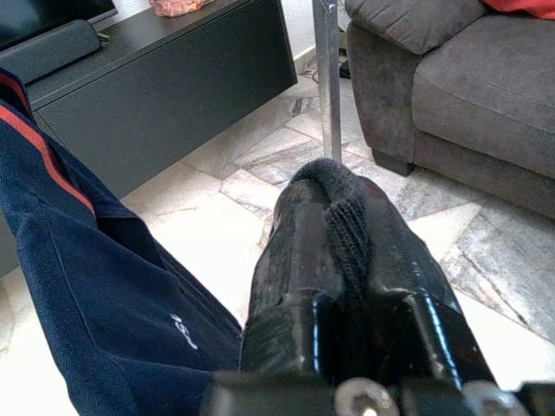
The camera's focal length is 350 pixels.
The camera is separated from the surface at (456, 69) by 0.700 m.
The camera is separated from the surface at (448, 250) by 0.852 m.
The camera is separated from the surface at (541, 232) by 0.826 m.
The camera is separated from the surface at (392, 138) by 0.949 m.
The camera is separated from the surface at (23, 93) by 0.222 m.
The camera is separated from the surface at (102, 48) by 0.912 m.
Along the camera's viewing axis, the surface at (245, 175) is 1.234 m out.
